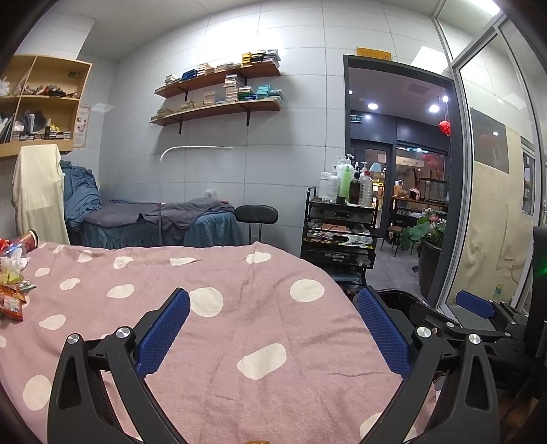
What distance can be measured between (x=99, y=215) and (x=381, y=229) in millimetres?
4700

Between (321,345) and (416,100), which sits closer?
(321,345)

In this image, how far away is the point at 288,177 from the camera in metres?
1.50

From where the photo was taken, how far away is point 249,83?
1.41m

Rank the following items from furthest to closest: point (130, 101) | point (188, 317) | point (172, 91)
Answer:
point (130, 101) > point (172, 91) > point (188, 317)

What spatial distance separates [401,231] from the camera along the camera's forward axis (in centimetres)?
338.1

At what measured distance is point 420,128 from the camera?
11.368 ft

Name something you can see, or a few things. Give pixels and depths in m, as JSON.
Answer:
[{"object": "pink polka-dot blanket", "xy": [218, 328], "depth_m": 0.315}]

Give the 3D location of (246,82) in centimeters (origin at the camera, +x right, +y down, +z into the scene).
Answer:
(-23.3, -121.1, 141.7)

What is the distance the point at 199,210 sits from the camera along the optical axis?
1.17 m

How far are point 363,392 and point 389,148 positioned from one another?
4861mm

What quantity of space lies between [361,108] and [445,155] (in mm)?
2282

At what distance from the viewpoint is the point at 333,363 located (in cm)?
20.3

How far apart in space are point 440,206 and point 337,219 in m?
3.99

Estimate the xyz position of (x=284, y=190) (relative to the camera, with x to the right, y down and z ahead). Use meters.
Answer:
(0.071, -0.284, 1.529)

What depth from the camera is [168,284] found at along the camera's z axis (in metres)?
0.39

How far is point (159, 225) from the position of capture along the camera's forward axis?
0.98m

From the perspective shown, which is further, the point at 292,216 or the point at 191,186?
the point at 191,186
